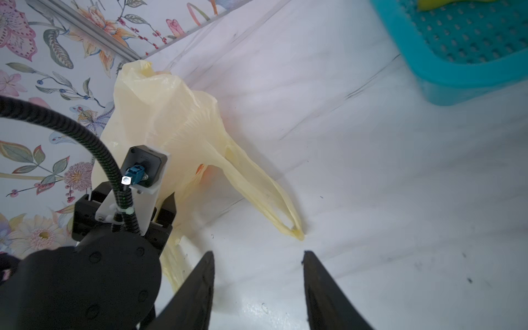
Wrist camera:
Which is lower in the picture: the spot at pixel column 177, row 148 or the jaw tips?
the jaw tips
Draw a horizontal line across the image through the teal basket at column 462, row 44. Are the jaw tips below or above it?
below
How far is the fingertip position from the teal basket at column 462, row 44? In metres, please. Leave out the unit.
0.281
